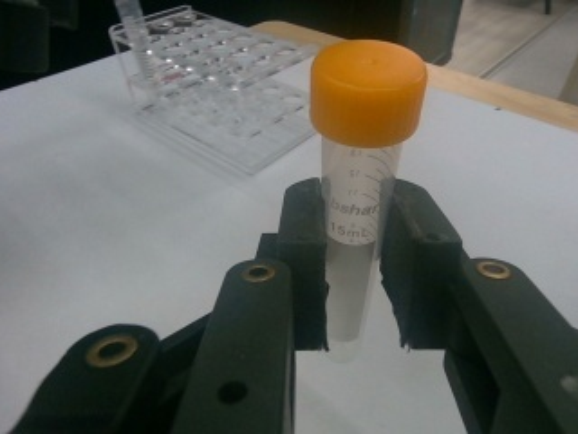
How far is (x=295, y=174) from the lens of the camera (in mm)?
298

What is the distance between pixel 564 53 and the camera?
211.3 cm

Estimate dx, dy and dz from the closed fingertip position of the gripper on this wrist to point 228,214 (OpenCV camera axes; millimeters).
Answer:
(-59, -8, 159)

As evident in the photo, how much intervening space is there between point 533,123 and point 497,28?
2.67 meters

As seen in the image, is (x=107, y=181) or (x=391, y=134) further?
(x=107, y=181)

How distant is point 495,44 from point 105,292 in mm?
2653

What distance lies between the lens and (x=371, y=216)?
83 mm

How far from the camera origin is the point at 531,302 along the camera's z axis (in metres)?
0.06

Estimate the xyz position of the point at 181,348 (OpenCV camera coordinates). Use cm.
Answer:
(-1.8, 2.3, 6.9)

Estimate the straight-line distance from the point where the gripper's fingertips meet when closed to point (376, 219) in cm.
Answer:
2.7

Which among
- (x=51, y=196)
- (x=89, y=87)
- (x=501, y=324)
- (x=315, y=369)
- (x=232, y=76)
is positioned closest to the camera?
(x=501, y=324)

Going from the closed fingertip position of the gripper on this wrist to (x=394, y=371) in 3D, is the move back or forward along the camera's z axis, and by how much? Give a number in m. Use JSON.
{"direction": "forward", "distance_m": 0.072}

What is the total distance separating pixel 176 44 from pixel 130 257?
0.560 ft

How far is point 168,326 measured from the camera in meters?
0.21

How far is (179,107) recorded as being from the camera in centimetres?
32.4

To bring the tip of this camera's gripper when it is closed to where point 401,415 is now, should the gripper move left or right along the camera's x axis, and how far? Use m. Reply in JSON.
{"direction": "right", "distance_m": 0.031}

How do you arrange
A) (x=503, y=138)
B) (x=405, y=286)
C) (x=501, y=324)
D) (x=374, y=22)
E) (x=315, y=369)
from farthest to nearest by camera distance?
(x=374, y=22)
(x=503, y=138)
(x=315, y=369)
(x=405, y=286)
(x=501, y=324)

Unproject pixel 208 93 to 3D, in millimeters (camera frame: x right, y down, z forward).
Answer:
(-56, -88, 285)

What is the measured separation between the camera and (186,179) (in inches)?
11.81

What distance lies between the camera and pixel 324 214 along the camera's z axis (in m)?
0.09

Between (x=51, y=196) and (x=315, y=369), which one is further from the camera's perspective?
(x=51, y=196)

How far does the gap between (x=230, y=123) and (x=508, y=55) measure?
240.3 cm

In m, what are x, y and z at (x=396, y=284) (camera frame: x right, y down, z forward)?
(0.024, 0.015, 0.085)

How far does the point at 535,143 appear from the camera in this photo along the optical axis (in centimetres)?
31.1

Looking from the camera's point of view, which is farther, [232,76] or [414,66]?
[232,76]

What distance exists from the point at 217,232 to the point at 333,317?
0.538ft
